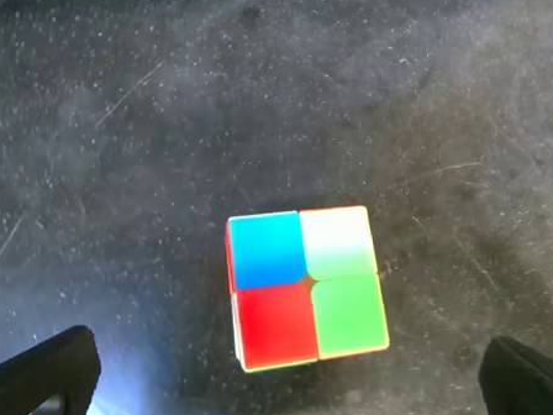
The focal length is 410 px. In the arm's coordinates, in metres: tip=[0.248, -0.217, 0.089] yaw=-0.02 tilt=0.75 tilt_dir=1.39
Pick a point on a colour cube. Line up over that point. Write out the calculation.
Colour cube: pixel (305, 283)
Spot straight below the gripper: (278, 332)
Error right in the image ≈ 0.009 m
Error up in the image ≈ 0.015 m
Image right, in the arm's axes = (cos(yaw), sin(yaw)) = (cos(-0.02), sin(-0.02)) = (1.000, -0.020)
Image up, in the arm's axes = (-sin(yaw), cos(yaw)) = (0.020, 1.000)
Move = error right × image right + error up × image up = 0.009 × (1.000, -0.020) + 0.015 × (0.020, 1.000) = (0.009, 0.015) m
Target = tip + move = (0.248, -0.217) + (0.009, 0.015) = (0.257, -0.202) m
Distance to move = √(0.009² + 0.015²) = 0.017 m
Lined up to begin with (within 0.02 m)? 0.017 < 0.02, so yes
